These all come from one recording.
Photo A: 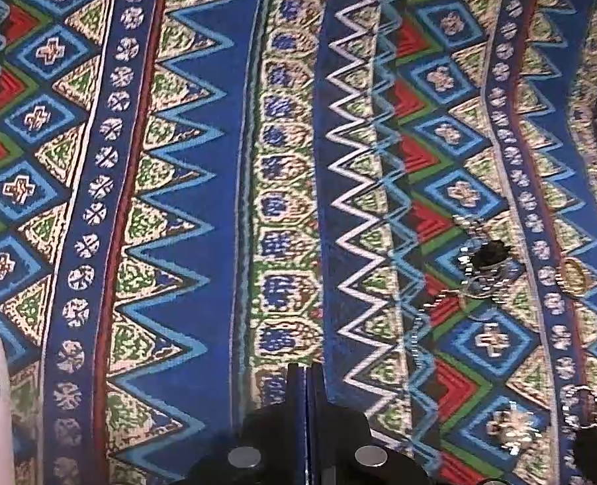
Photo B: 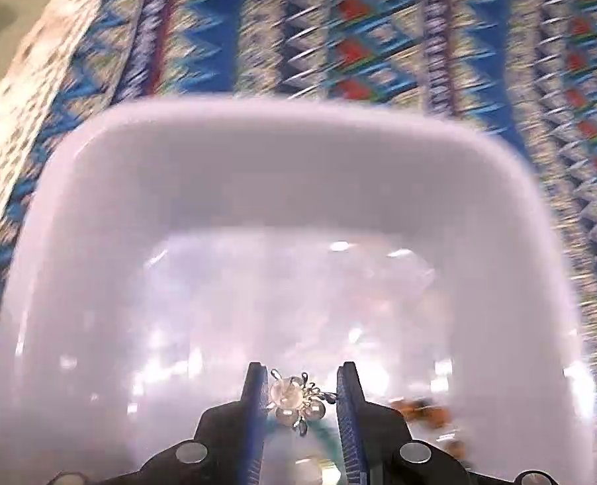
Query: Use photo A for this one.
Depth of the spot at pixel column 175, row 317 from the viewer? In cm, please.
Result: 14 cm.
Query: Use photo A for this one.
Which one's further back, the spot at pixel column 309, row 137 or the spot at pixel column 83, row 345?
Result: The spot at pixel column 309, row 137.
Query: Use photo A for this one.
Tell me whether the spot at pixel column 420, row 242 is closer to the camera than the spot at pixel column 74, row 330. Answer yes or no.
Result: No.
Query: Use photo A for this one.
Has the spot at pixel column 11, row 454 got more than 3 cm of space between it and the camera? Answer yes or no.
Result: Yes.
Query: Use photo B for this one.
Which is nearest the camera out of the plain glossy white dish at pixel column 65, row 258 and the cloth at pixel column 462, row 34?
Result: The plain glossy white dish.
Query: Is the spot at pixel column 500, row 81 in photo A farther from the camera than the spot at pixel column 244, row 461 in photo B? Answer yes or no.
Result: Yes.
